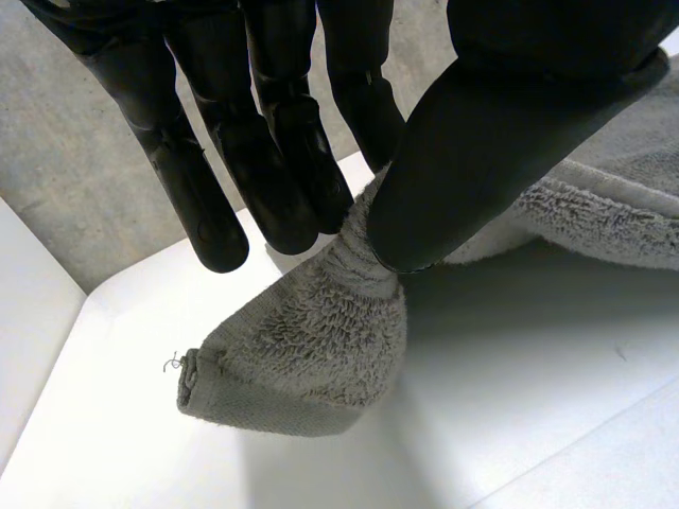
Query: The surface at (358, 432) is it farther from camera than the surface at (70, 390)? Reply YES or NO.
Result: NO.
